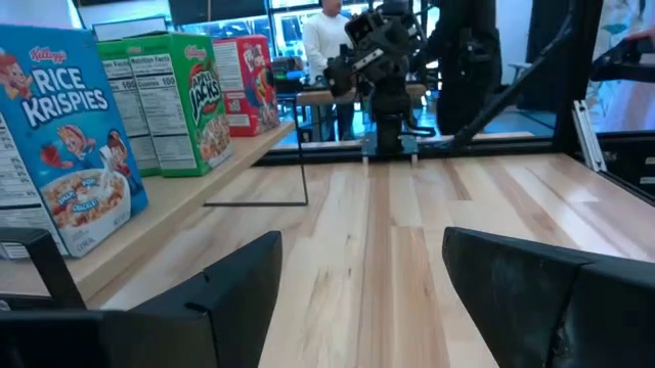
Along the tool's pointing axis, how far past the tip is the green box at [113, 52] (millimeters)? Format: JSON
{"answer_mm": 199}
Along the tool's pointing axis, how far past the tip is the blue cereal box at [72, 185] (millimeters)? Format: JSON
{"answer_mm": 78}
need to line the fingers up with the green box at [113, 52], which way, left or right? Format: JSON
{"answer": "left"}
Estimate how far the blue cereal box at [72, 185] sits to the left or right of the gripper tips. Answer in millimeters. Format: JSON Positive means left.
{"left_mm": 157}
